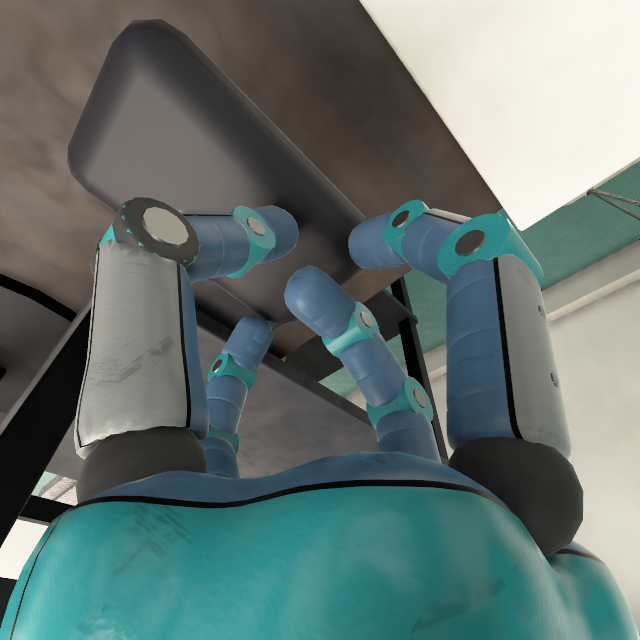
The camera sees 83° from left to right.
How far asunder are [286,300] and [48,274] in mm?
242

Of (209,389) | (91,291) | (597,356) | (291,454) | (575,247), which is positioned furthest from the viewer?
(575,247)

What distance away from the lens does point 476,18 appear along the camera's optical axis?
151mm

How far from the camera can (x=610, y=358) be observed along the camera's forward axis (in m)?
1.00

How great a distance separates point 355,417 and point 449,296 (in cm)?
28.8

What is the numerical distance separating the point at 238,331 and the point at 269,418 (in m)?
0.22

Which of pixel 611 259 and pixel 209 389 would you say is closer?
pixel 209 389

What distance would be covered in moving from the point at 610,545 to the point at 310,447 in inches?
34.11

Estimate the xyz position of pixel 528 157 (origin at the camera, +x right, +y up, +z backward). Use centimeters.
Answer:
(11.1, 8.6, -19.0)

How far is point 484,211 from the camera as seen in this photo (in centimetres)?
21.7

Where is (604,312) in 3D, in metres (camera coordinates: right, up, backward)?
(0.852, 0.022, -1.071)

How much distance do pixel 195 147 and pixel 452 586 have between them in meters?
0.11

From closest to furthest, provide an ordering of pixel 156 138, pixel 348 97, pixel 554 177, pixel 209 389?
pixel 156 138
pixel 209 389
pixel 348 97
pixel 554 177

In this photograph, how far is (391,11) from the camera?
15.0 cm

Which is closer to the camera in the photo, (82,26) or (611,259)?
(82,26)

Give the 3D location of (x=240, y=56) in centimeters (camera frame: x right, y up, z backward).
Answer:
(-3.7, 12.2, -16.6)

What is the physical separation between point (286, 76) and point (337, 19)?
32mm

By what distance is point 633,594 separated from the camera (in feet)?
2.43

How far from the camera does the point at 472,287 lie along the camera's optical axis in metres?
0.06

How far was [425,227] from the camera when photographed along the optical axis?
83 millimetres

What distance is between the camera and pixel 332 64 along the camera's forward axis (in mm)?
168

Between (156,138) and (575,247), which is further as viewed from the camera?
(575,247)

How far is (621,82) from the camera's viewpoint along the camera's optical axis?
16.6 centimetres
